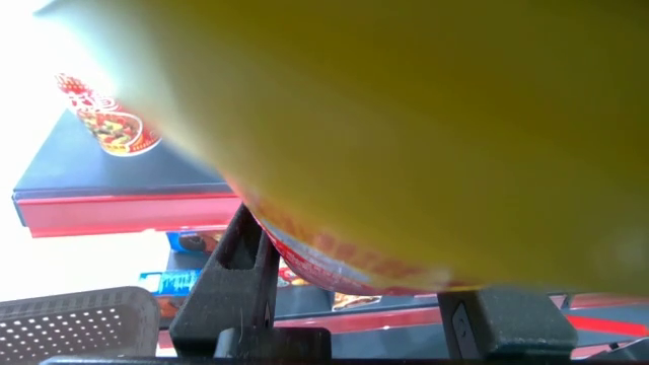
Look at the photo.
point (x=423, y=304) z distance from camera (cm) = 69
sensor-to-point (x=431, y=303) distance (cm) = 69
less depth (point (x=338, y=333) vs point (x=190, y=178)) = point (x=190, y=178)
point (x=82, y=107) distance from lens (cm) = 29
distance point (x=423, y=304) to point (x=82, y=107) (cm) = 67
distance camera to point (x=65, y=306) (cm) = 30
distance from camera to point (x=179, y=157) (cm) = 35
